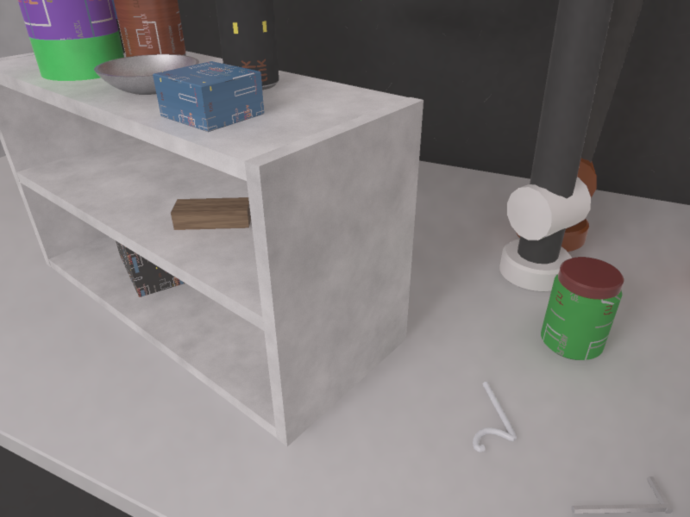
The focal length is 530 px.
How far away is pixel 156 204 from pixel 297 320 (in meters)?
0.266

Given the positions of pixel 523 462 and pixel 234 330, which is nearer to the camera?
pixel 523 462

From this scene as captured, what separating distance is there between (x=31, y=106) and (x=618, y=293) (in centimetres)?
74.2

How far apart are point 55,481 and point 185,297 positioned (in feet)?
2.662

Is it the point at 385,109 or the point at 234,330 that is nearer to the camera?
the point at 385,109

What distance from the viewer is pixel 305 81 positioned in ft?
1.769

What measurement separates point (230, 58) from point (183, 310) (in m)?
0.318

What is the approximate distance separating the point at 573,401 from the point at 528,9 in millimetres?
666

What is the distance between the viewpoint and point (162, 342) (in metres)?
0.609

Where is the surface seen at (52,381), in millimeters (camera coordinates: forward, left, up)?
(578, 322, -135)

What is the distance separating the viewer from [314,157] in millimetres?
389

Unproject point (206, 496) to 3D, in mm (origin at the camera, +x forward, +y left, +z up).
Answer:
(460, 121, -209)

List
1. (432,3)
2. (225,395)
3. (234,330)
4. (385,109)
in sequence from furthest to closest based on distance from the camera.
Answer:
(432,3) → (234,330) → (225,395) → (385,109)

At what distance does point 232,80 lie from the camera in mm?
409

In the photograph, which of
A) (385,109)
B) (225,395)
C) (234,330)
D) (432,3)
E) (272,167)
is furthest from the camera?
(432,3)

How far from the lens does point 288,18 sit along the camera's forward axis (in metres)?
1.078

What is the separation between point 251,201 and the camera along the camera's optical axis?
0.371 metres

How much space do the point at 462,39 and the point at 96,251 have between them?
28.40 inches

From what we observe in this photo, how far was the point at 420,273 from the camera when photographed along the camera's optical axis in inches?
29.56

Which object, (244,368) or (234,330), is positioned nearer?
(244,368)

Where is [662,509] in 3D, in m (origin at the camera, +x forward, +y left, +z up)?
(0.442, -0.268, -0.212)

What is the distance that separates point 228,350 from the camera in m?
0.597

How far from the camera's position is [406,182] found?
0.505 meters
